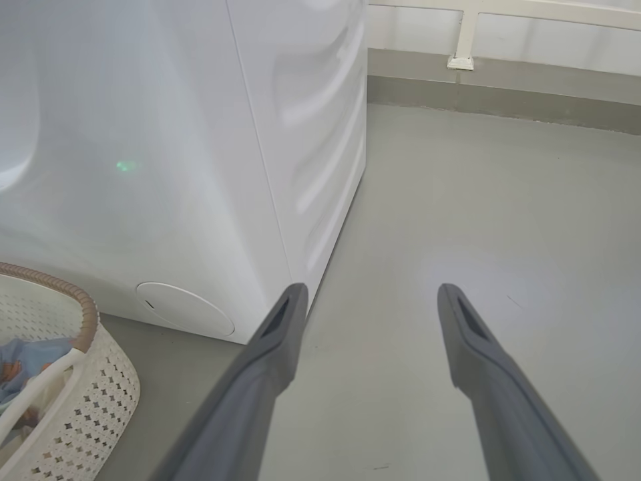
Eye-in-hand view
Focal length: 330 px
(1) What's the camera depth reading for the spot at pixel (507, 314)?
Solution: About 16.3 in.
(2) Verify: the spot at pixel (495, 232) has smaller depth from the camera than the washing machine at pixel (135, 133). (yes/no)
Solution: no
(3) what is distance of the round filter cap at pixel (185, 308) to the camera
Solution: Estimated at 14.1 in.
